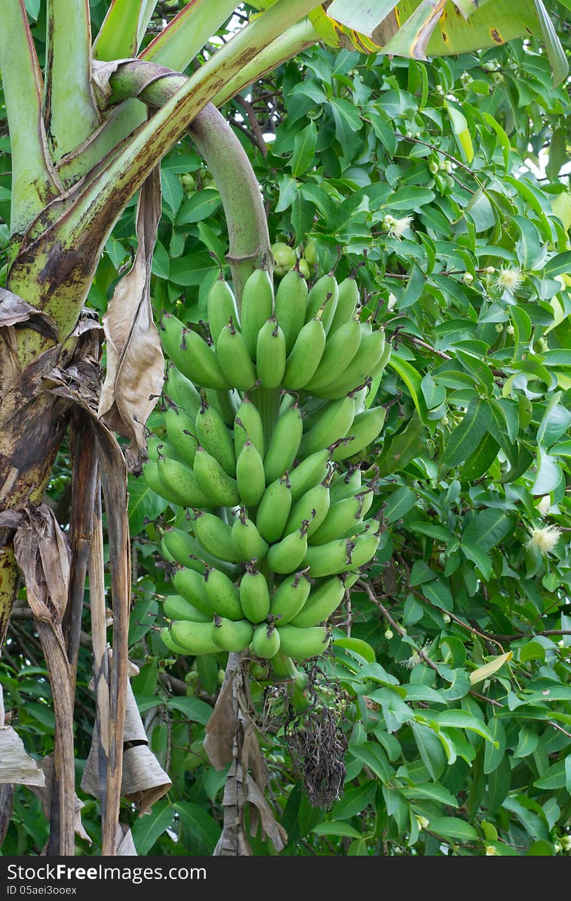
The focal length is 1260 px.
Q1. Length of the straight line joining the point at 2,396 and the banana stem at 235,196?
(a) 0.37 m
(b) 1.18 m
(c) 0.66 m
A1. a

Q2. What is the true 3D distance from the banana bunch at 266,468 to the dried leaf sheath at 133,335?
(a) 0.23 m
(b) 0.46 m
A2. a

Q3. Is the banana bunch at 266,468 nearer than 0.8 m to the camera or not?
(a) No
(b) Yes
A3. a

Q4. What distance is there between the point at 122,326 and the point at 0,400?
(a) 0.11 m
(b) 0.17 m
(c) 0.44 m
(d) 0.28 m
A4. b

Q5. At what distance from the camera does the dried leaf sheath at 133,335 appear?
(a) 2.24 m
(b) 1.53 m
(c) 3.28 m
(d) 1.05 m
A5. b

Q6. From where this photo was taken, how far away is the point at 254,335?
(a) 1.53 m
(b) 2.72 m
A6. a

